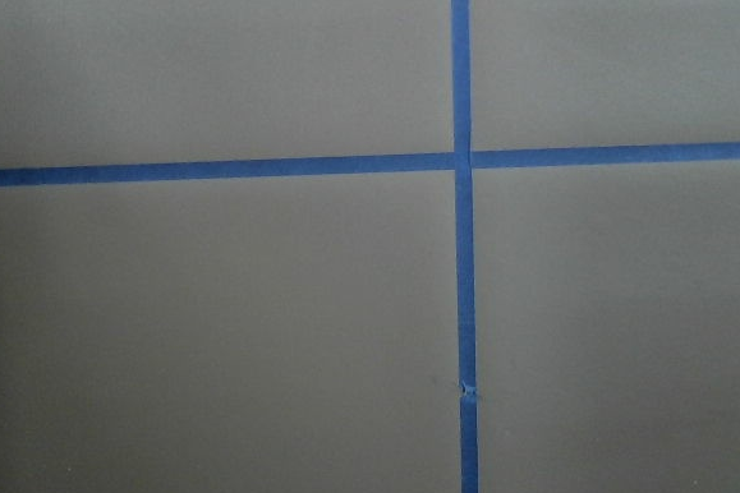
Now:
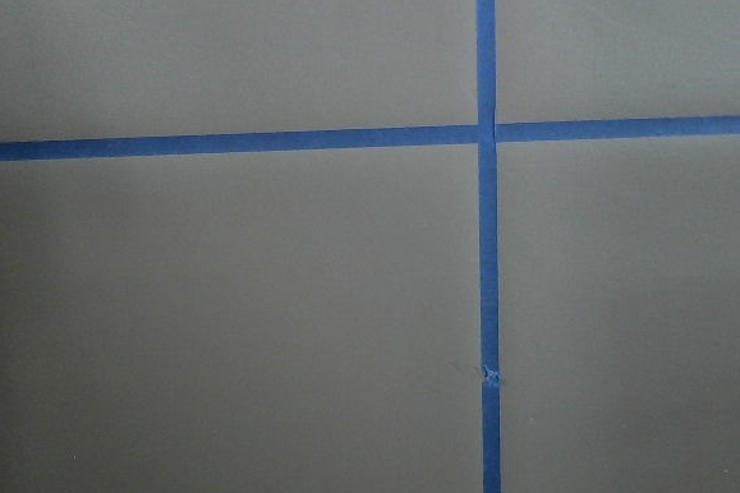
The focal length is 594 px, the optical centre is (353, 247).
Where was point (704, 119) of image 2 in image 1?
[671, 146]
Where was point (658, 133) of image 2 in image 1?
[627, 160]
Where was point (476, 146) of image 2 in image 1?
[452, 172]
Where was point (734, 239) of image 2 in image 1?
[700, 261]
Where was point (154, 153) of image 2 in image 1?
[145, 180]
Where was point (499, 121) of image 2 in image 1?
[474, 149]
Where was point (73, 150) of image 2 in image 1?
[68, 176]
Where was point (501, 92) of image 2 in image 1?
[476, 121]
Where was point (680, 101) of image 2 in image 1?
[647, 129]
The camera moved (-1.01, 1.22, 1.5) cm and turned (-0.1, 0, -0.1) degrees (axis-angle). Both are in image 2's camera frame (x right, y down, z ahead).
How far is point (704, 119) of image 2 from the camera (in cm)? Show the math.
Same point in image 1: (671, 146)
Lens distortion: small
Corrected for the turn = (671, 146) rotated by (0.1, 0, 0.1) degrees = (671, 145)
Disparity in x = 671 − 704 = -33 px
Pixels from centre = 671 − 353 = 318 px
Depth = (focal length × move right − pixels from centre × move ahead) ÷ disparity = (594 × (-1.01) − 318 × 1.5) ÷ (-33) = (-599.94 − 477) ÷ (-33) = -1076.94 ÷ (-33) = 32.6 cm
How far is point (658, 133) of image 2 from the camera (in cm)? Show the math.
Same point in image 1: (627, 160)
Lens distortion: small
Corrected for the turn = (627, 160) rotated by (0.1, 0, 0.1) degrees = (627, 159)
Disparity in x = 627 − 658 = -31 px
Pixels from centre = 627 − 353 = 274 px
Depth = (focal length × move right − pixels from centre × move ahead) ÷ disparity = (594 × (-1.01) − 274 × 1.5) ÷ (-31) = (-599.94 − 411) ÷ (-31) = -1010.94 ÷ (-31) = 32.6 cm
